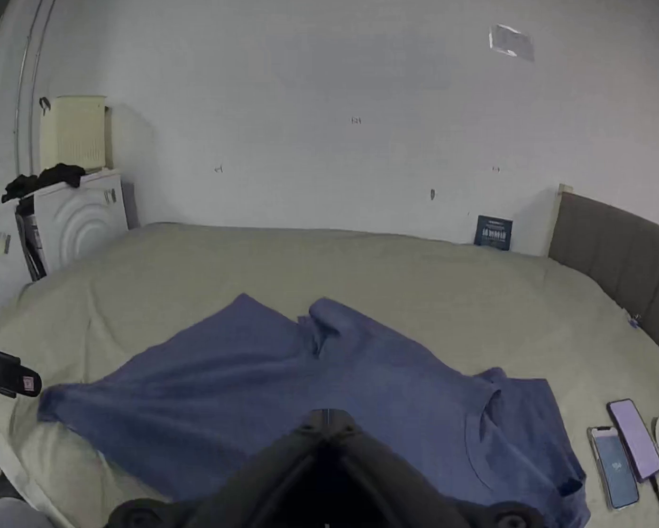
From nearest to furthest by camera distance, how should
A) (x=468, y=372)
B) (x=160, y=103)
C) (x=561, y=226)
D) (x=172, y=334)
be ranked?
(x=468, y=372) < (x=172, y=334) < (x=561, y=226) < (x=160, y=103)

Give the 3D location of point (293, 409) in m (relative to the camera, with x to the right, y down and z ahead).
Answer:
(-0.044, 0.171, 0.288)

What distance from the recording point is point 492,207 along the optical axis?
1.034m

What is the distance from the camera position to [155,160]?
121.9 cm

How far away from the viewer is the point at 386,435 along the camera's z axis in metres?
0.258

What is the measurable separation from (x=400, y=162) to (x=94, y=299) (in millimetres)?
1153

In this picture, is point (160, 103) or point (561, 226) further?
point (160, 103)

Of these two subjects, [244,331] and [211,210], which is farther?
[211,210]

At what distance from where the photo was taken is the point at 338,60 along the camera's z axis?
3.077ft

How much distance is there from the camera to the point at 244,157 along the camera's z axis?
3.773ft

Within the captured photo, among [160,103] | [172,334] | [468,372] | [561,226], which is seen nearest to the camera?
[468,372]

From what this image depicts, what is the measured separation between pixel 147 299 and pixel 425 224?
105.5 cm

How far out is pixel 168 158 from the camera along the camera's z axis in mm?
1207

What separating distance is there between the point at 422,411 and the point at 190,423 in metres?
0.277

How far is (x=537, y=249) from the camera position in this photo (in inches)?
41.06

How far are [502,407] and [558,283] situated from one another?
0.621 meters

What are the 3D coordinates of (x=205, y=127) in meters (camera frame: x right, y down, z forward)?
(-0.595, -0.675, 1.124)

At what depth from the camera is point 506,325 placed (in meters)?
0.464

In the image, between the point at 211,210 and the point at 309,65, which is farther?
the point at 211,210

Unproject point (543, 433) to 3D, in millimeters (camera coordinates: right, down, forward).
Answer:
(285, 213, 230)

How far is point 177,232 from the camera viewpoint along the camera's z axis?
108.2 cm

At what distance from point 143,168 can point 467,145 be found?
1634mm

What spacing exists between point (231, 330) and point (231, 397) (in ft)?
0.494
